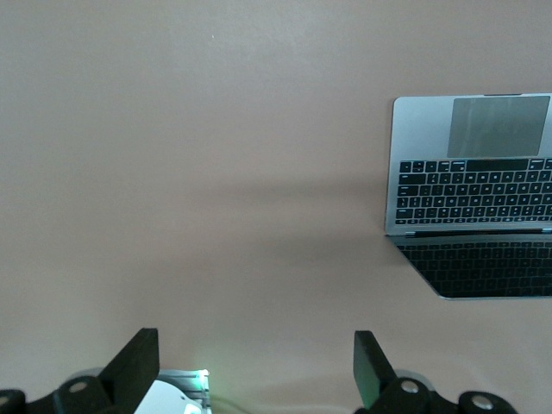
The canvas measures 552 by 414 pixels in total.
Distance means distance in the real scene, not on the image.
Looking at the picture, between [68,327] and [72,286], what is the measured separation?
87 mm

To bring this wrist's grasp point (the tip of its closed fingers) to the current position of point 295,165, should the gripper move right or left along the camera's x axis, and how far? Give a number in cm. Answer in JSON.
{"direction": "right", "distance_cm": 3.5}

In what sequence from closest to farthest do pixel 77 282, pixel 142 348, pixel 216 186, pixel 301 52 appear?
pixel 142 348
pixel 301 52
pixel 216 186
pixel 77 282

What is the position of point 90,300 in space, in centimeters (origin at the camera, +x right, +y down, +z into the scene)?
(-33.1, 15.7, 58.2)

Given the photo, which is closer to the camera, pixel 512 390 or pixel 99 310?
pixel 99 310

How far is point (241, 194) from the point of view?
0.520 m

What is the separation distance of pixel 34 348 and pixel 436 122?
0.793m

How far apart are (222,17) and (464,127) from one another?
372 mm

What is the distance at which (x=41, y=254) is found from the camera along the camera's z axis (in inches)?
21.86

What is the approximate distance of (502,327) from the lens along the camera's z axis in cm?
59.0

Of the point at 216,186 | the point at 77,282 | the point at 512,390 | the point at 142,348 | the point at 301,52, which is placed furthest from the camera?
the point at 512,390

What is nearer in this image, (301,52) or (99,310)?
(301,52)

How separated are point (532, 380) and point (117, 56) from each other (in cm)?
89.5

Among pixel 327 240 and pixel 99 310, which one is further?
pixel 99 310

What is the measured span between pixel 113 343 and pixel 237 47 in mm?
552

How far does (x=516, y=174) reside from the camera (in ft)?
1.644

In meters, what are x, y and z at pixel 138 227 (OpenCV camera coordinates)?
(-0.227, 0.026, 0.538)

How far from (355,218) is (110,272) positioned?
41.9 centimetres

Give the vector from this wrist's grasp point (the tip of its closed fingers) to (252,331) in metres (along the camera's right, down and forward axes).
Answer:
(-0.037, 0.154, 0.433)

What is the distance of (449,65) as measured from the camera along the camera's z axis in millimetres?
460

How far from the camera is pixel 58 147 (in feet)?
1.638

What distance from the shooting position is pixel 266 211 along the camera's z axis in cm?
52.8

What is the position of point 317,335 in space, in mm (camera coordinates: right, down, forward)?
(70, 224, 597)

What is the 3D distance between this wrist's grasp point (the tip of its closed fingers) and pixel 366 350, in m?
0.057

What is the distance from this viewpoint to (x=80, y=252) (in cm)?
55.3

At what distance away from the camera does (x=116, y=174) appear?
1.678 feet

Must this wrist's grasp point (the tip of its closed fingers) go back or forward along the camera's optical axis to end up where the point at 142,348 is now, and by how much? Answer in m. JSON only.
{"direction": "back", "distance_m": 0.032}
